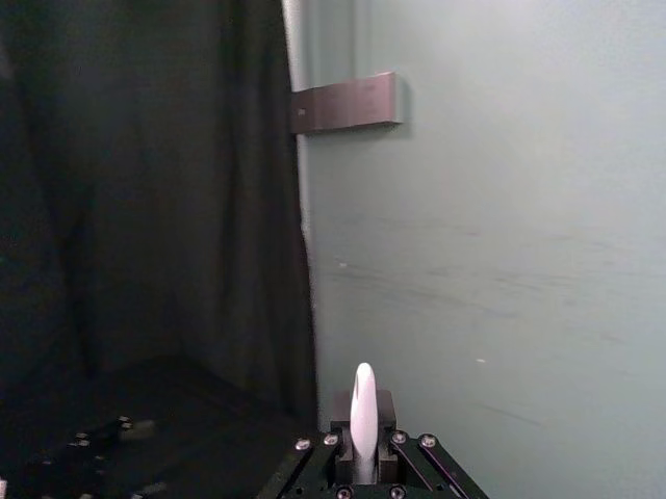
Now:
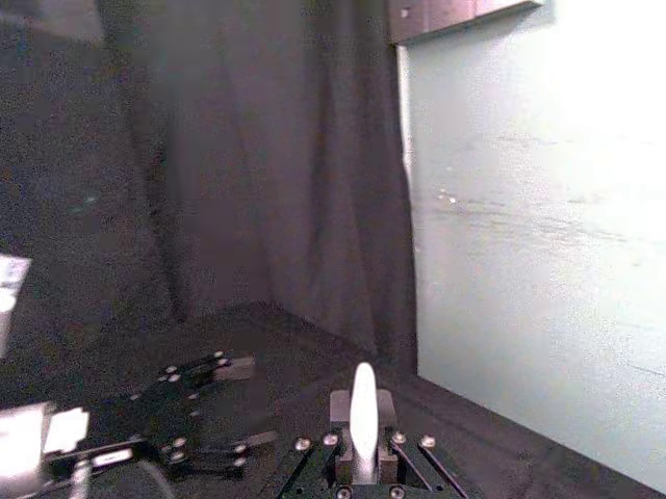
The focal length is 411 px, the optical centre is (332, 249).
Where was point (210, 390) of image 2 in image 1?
[115, 449]
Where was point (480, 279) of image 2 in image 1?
[366, 331]
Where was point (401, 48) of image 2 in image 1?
[300, 136]
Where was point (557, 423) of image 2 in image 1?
hidden
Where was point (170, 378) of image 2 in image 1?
[79, 443]
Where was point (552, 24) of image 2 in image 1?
[410, 138]
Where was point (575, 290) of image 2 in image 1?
[435, 343]
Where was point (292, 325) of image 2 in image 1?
[199, 379]
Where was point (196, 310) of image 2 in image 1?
[106, 366]
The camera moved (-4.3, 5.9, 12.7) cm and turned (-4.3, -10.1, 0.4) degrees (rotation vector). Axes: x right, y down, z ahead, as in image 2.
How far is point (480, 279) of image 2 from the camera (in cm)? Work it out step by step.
Same point in image 1: (366, 331)
Lens distortion: small
Corrected for the turn = (366, 331) rotated by (4.3, 10.1, -0.4) degrees = (440, 301)
Parallax in x = 440 − 480 = -40 px
Pixels from centre = 440 − 332 = 108 px
Depth = (focal length × move right − pixels from centre × move ahead) ÷ parallax = (411 × (-4.3) − 108 × 12.7) ÷ (-40) = (-1767.3 − 1371.6) ÷ (-40) = -3138.9 ÷ (-40) = 78.5 cm
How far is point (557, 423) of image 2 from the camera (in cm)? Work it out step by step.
Same point in image 1: hidden, so can't triangulate
Estimated depth ≈ 72.7 cm
